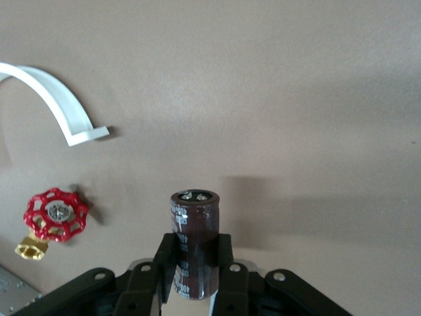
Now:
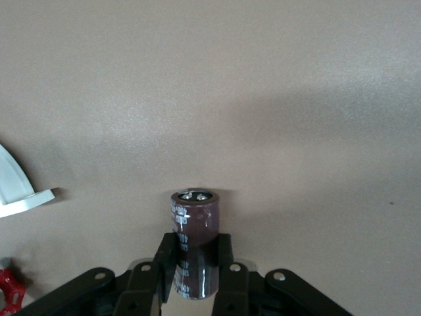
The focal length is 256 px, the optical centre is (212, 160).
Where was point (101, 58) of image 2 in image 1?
[147, 8]
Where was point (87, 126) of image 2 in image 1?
[135, 71]
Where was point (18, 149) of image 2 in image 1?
[81, 92]
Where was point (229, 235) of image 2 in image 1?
on the gripper
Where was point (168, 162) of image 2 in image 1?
[202, 102]
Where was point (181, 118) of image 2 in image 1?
[215, 62]
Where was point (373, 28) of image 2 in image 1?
out of view
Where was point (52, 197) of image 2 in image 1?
[107, 133]
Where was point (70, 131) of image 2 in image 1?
[121, 76]
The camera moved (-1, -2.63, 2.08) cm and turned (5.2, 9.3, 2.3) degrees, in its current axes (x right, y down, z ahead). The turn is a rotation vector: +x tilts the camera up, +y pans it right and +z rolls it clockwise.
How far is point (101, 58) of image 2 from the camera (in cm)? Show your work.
Match in image 1: (147, 8)
Lens distortion: small
With the camera's turn undone = (147, 8) rotated by (-5.2, -9.3, -2.3) degrees = (99, 34)
Disparity in y = 34 − 58 = -24 px
Pixels from centre = 34 − 160 = -126 px
Depth = (focal length × move down − pixels from centre × move ahead) ÷ disparity = (256 × (-2.63) − (-126) × 2.08) ÷ (-24) = (-673.28 − (-262.08)) ÷ (-24) = -411.2 ÷ (-24) = 17.1 cm
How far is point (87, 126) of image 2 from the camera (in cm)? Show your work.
Match in image 1: (135, 71)
Lens distortion: small
With the camera's turn undone = (135, 71) rotated by (-5.2, -9.3, -2.3) degrees = (87, 96)
Disparity in y = 96 − 126 = -30 px
Pixels from centre = 96 − 160 = -64 px
Depth = (focal length × move down − pixels from centre × move ahead) ÷ disparity = (256 × (-2.63) − (-64) × 2.08) ÷ (-30) = (-673.28 − (-133.12)) ÷ (-30) = -540.16 ÷ (-30) = 18.0 cm
